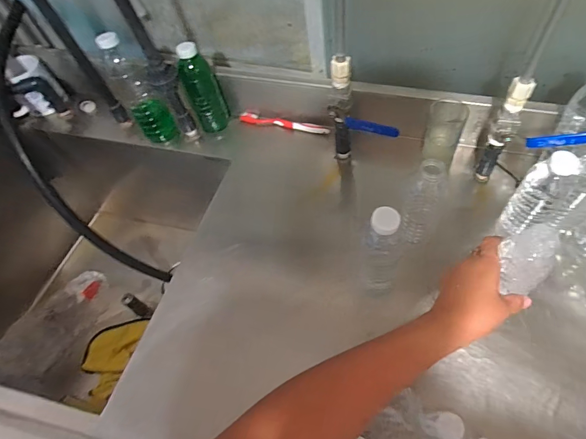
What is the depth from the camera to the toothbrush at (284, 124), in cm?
73.8
